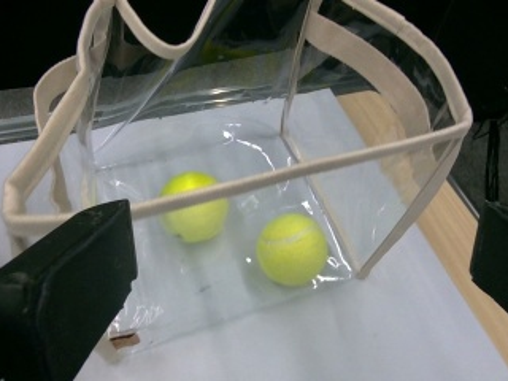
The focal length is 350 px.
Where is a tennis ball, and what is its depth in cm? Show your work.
Location: (292, 250)
Edges: (292, 213), (292, 284)
Size in the image = 284 - 213 = 71 px
Real size ≈ 6.3 cm
Distance from the camera = focal length * real size / size in the image = 350 * 6.3 / 71 = 31.1 cm
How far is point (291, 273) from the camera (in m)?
0.30
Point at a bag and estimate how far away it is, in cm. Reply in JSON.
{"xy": [302, 107], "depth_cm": 47.9}
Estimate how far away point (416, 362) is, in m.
0.32
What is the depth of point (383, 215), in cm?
30.3
